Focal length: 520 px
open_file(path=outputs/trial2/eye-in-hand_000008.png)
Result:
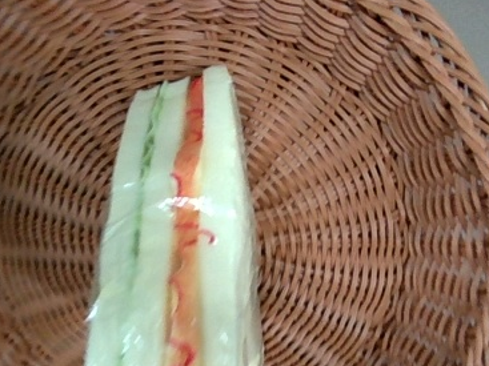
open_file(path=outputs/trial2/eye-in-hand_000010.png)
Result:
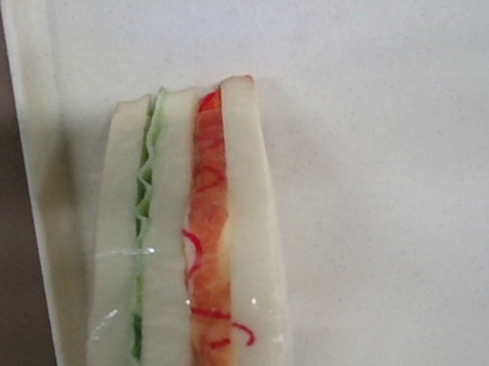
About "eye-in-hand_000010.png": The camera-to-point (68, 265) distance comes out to 18.8cm.
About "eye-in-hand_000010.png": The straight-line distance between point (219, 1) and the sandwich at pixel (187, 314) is 10.6cm.
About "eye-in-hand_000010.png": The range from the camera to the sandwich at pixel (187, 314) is 12.0cm.
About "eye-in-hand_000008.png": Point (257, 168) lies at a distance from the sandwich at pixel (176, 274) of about 9.4cm.
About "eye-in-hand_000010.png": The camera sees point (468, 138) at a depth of 18.7cm.
